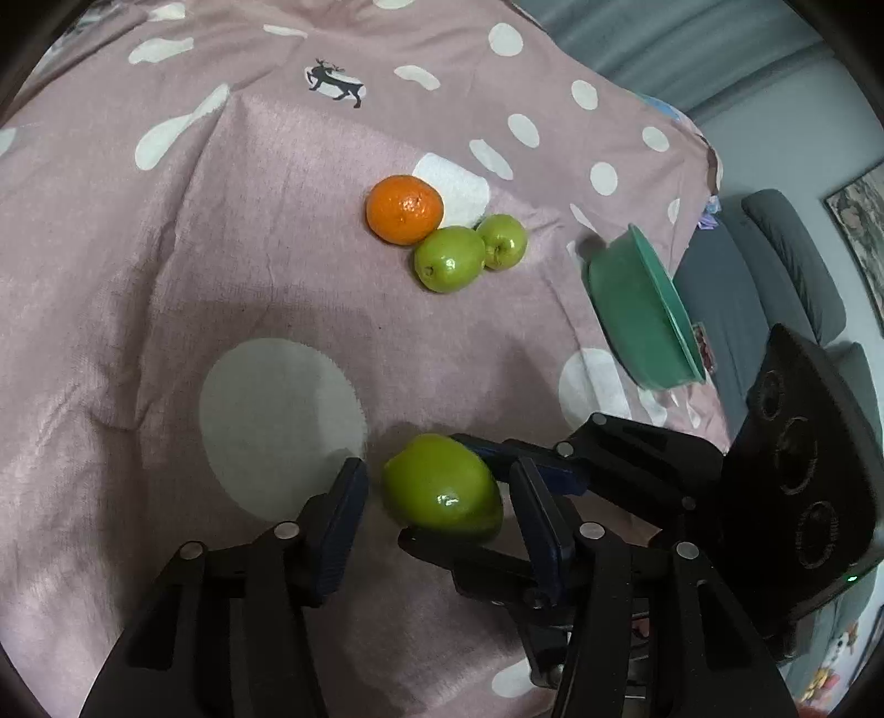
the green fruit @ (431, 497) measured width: 4 cm.
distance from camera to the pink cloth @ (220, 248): 11 cm.
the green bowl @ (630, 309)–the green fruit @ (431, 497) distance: 28 cm.
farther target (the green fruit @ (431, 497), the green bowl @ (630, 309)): The green bowl.
